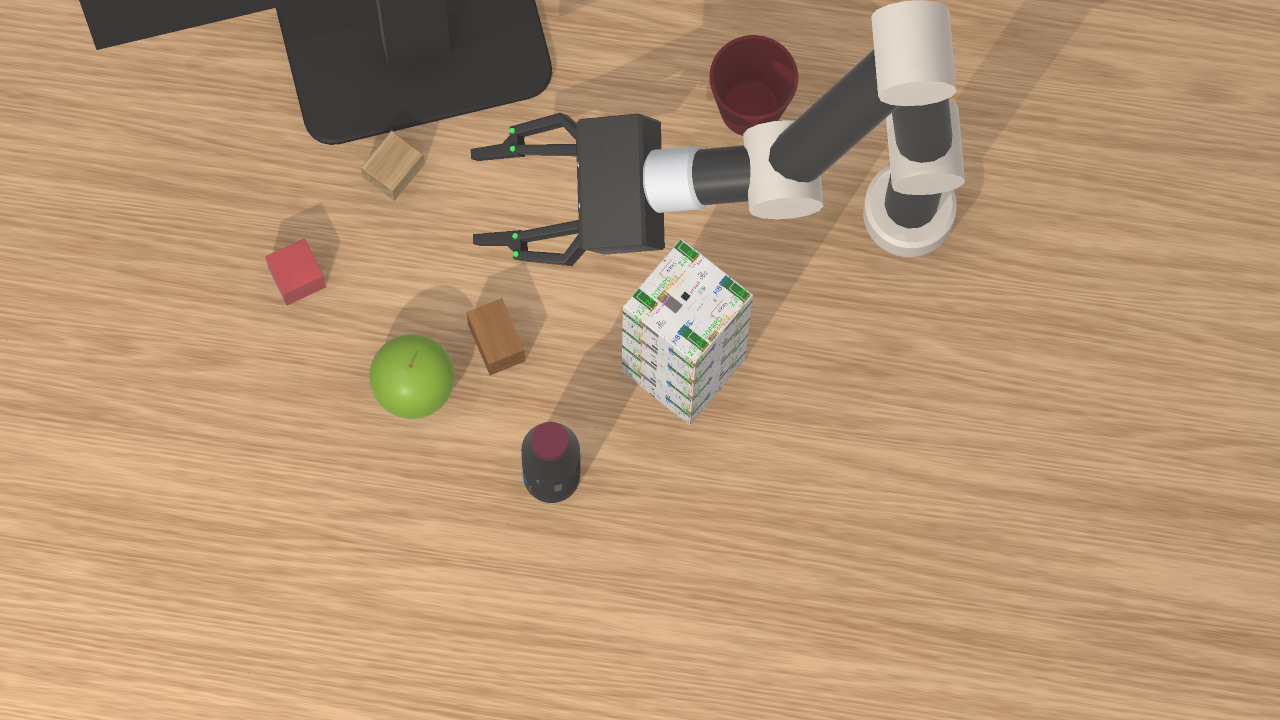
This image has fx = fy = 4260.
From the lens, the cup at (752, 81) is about three hundred sixty-nine centimetres away.
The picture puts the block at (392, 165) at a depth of three hundred sixty-four centimetres.
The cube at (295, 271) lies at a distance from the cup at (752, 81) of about forty-three centimetres.
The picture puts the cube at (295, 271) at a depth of three hundred sixty-one centimetres.
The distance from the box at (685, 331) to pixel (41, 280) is fifty-nine centimetres.
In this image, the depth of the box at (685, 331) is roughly three hundred forty-two centimetres.
